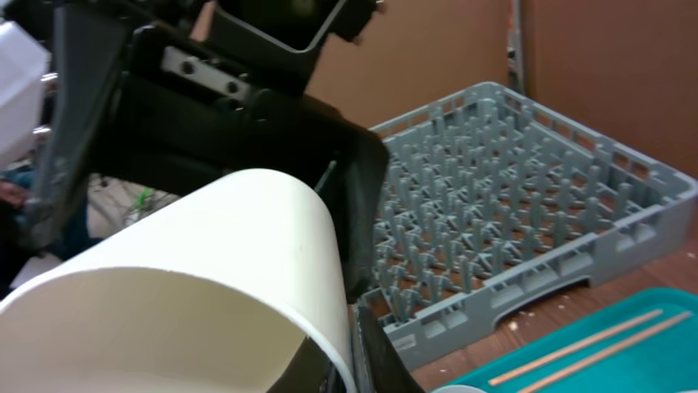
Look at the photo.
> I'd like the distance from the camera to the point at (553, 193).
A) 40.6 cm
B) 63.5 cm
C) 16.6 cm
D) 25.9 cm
B
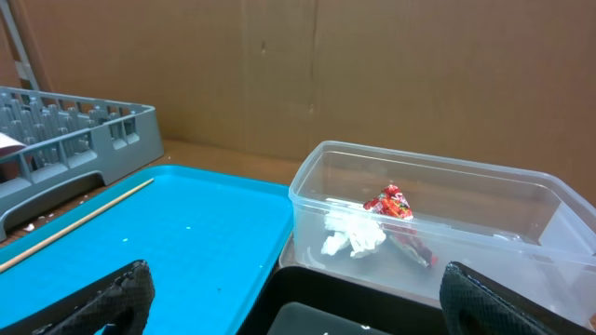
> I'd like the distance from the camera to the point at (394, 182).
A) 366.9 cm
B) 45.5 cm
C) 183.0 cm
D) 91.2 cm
B
